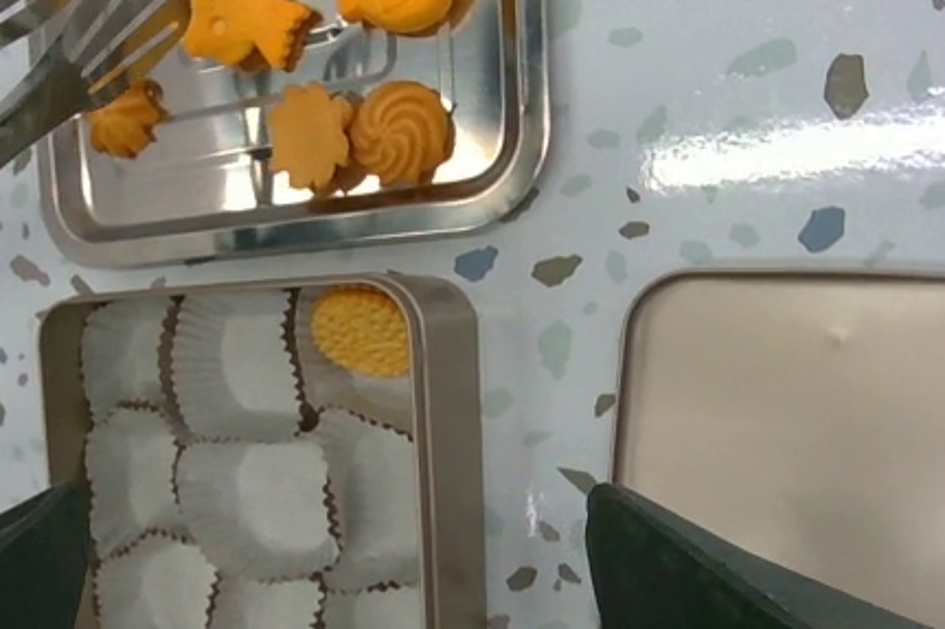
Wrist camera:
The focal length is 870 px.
Q: In the camera image, which side of the swirl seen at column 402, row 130 is the hand on: right or left?
A: left
Q: is the claw on the left of the fish-shaped orange cookie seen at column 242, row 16? Reply YES or NO.
A: NO
Q: On the screen, to get to the fish-shaped orange cookie, which vertical direction does the swirl need to take?
A: up
Q: Picture the gripper moving 10 cm forward the way it points: would its fingertips end up past the fish-shaped orange cookie? Reply YES or NO.
A: NO
